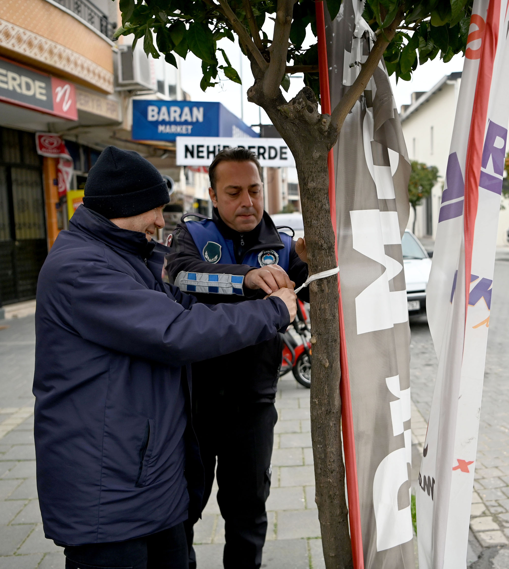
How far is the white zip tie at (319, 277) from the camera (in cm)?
182.1
